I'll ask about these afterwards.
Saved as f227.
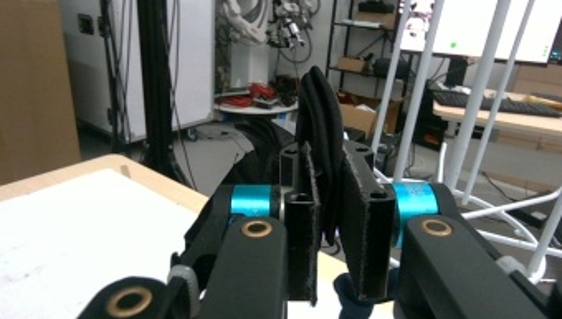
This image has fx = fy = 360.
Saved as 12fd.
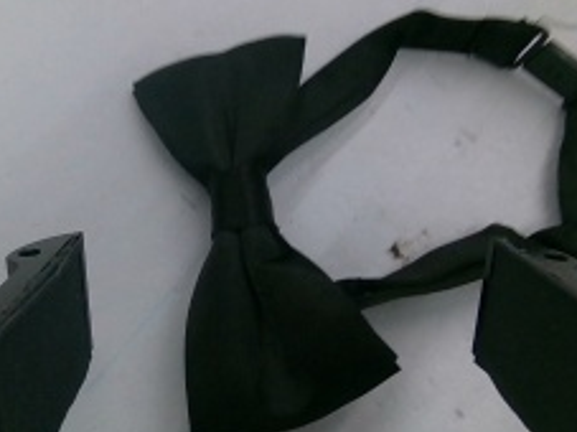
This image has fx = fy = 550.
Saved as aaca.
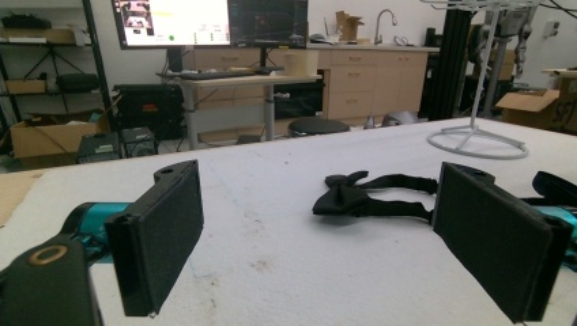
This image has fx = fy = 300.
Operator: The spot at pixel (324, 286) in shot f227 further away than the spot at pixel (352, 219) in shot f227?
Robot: Yep.
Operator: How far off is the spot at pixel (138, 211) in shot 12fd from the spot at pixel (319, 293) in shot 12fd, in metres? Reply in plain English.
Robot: 0.05 meters or so.
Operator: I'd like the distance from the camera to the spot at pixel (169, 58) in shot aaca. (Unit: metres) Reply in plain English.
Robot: It's 1.67 meters away.
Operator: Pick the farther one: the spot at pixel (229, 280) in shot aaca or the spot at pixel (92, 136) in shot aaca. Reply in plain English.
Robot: The spot at pixel (92, 136) in shot aaca is deeper.
